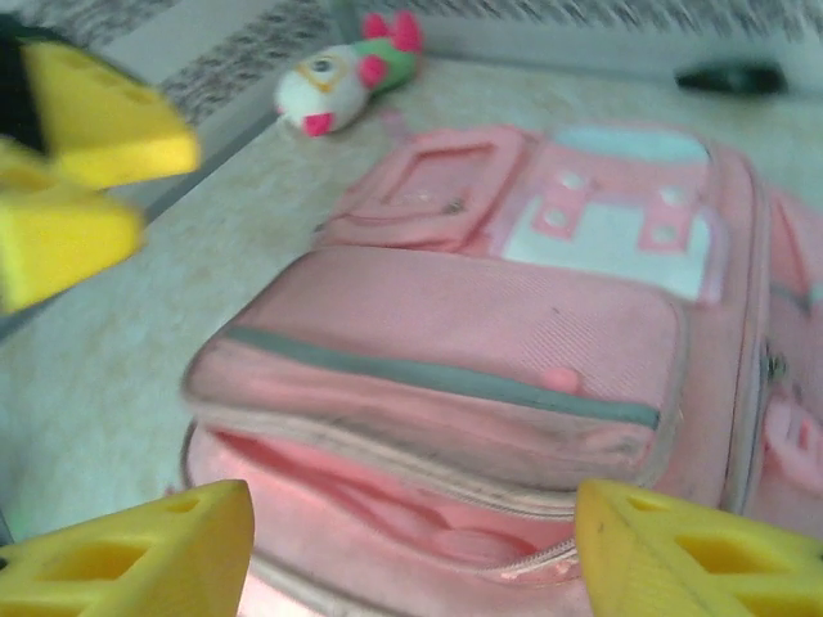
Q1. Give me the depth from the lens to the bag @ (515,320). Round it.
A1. 23 cm

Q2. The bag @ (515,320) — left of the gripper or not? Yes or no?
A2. no

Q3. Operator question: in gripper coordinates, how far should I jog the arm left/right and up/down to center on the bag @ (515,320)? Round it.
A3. right 5 cm and down 3 cm

